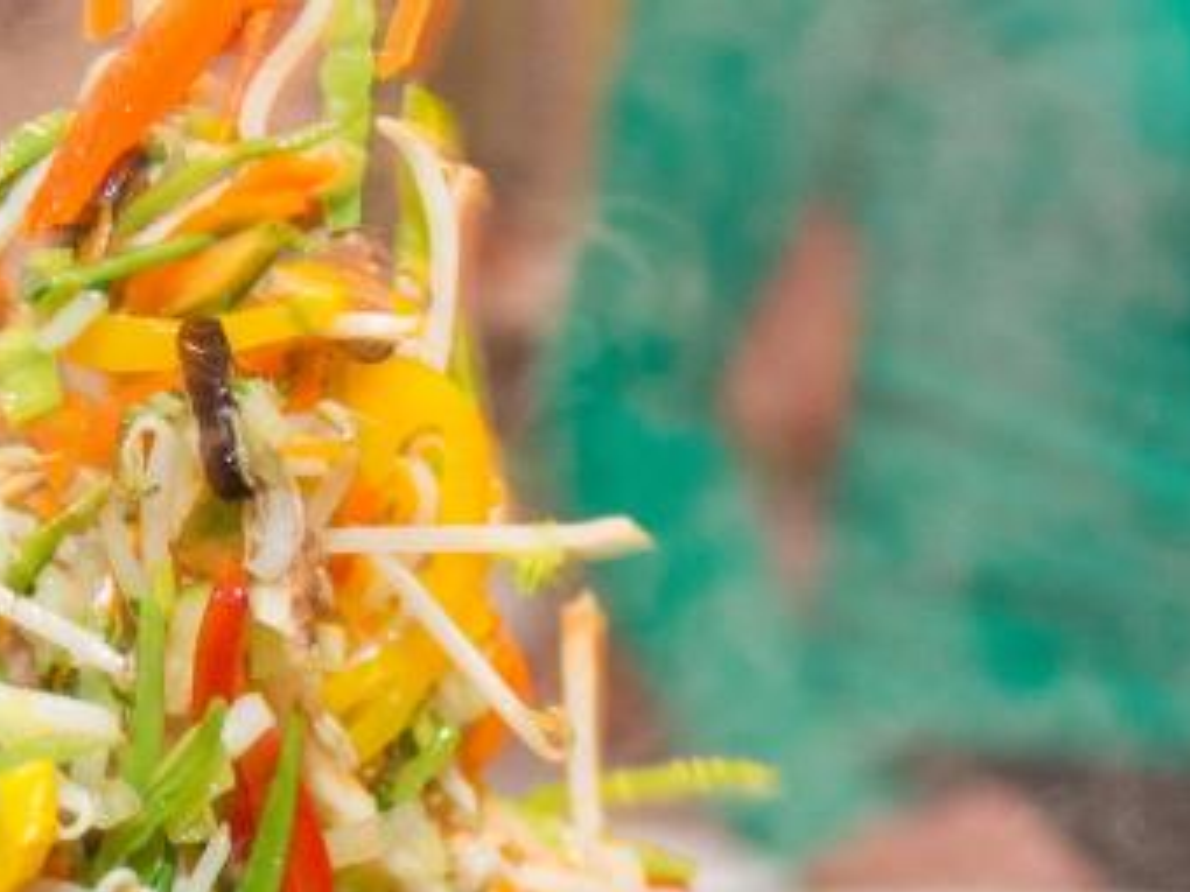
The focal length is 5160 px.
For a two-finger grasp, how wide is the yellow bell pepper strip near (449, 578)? ~16 mm.
